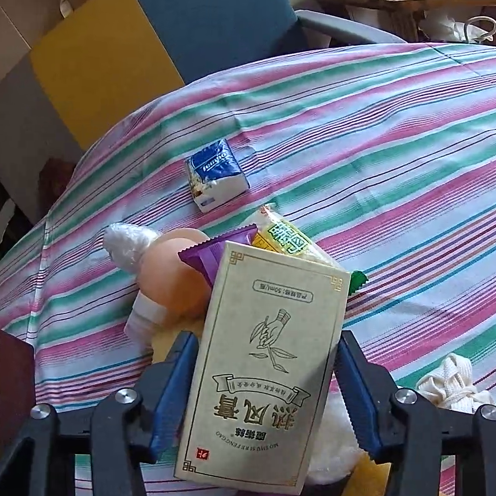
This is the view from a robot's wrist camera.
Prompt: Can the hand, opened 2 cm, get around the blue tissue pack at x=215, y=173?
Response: no

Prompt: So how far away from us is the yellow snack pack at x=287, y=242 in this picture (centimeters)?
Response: ~21.0 cm

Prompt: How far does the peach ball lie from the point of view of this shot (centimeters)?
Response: ~20.2 cm

